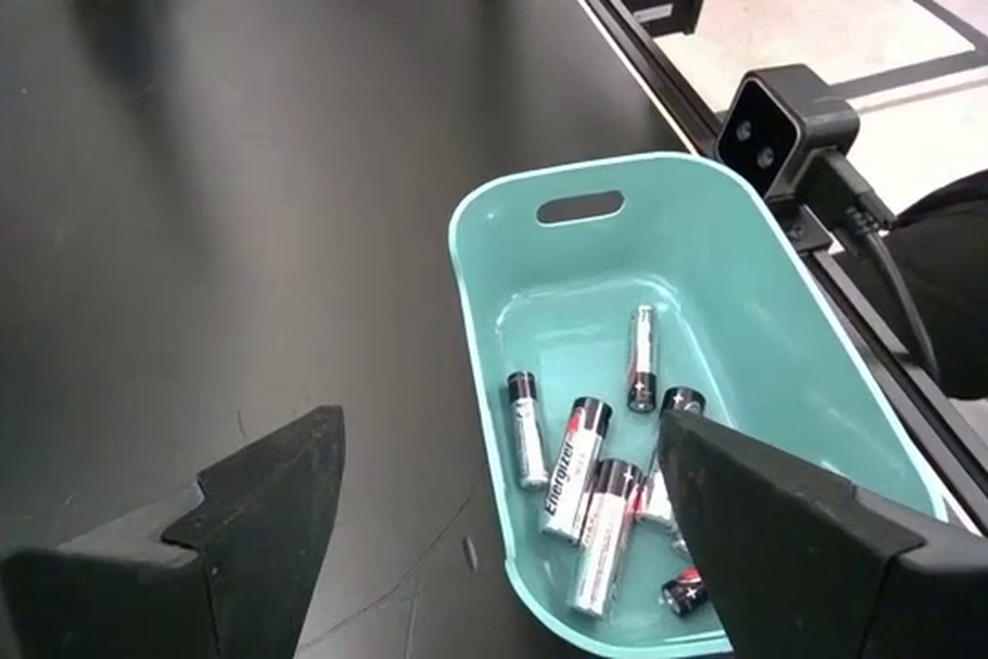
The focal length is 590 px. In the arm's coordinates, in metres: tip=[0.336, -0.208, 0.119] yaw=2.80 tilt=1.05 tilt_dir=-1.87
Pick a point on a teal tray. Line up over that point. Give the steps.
Teal tray: at (591, 174)
Where the gripper would land: (508, 608)
Error right in the picture ≈ 0.038 m
Error up in the picture ≈ 0.126 m
Picture right, in the arm's axes = (cos(yaw), sin(yaw)) = (cos(2.80), sin(2.80)) = (-0.942, 0.335)
Picture up, in the arm's axes = (-sin(yaw), cos(yaw)) = (-0.335, -0.942)
Move = error right · picture right + error up · picture up = 0.038 · (-0.942, 0.335) + 0.126 · (-0.335, -0.942) = (-0.078, -0.106) m
Goal = tip + move = (0.336, -0.208) + (-0.078, -0.106) = (0.258, -0.314) m
Distance to move = √((-0.078)² + (-0.106)²) = 0.132 m
Lined up to begin with (within 0.02 m)? 0.132 ≥ 0.02, so no
